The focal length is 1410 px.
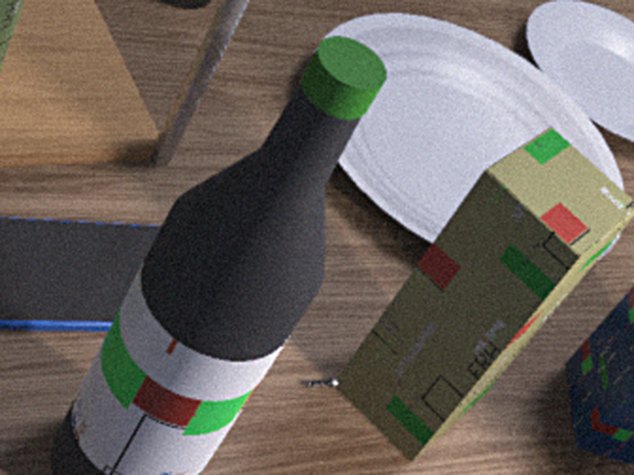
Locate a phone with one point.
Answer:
[42,272]

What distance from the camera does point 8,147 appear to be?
0.858 metres

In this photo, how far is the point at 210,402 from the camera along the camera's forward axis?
0.655m

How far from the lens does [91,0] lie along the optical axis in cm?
98.1

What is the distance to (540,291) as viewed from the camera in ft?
2.407

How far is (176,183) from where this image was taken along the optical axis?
914mm

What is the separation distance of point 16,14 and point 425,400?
1.091 ft

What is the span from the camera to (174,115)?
2.914ft

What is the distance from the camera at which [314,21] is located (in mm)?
1094

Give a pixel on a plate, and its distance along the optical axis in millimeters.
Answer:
(617, 74), 1219 millimeters

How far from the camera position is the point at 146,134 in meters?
0.915

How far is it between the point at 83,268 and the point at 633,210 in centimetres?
31.5

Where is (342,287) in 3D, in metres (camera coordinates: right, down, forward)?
(0.017, 0.032, 0.914)

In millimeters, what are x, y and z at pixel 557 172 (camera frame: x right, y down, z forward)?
(128, -35, 750)

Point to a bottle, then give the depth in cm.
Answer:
(212, 306), 60.8 cm
